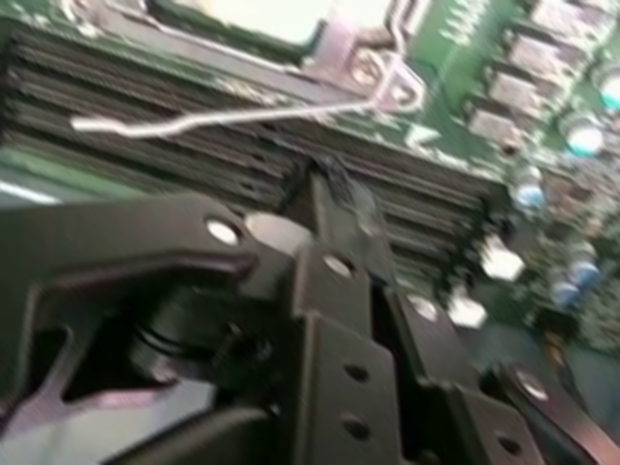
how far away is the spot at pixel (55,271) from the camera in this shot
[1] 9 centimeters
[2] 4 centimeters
[1] 9 centimeters
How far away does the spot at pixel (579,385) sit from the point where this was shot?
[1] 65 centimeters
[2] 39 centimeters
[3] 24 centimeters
[3] 24 centimeters
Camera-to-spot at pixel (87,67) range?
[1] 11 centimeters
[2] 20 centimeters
[2] 20 centimeters
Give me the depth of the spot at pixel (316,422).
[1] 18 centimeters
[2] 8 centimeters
[2] 8 centimeters
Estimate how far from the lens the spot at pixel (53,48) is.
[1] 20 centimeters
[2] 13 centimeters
[1] 20 centimeters
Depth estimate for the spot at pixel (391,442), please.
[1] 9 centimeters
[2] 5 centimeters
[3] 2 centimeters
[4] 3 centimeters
[1] 9 centimeters
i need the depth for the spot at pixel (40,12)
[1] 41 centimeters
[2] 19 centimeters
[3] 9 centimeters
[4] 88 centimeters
[2] 19 centimeters
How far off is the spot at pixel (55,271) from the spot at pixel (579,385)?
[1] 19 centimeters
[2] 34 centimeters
[1] 19 centimeters
